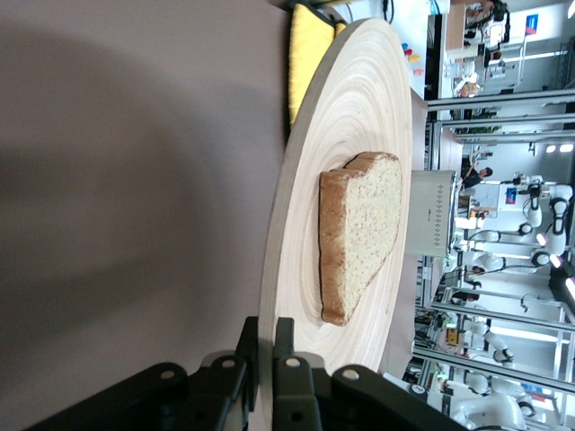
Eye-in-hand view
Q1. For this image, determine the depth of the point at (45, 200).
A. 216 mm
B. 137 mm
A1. A. 216 mm

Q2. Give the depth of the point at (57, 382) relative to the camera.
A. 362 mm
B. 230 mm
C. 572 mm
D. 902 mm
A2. B. 230 mm

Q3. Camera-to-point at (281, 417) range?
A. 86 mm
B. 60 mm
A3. A. 86 mm

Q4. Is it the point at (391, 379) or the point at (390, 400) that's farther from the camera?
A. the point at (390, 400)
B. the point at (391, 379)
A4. B. the point at (391, 379)

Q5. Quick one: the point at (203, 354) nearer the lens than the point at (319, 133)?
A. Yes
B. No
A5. B. No

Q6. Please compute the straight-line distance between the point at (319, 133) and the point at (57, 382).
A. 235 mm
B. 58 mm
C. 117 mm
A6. A. 235 mm

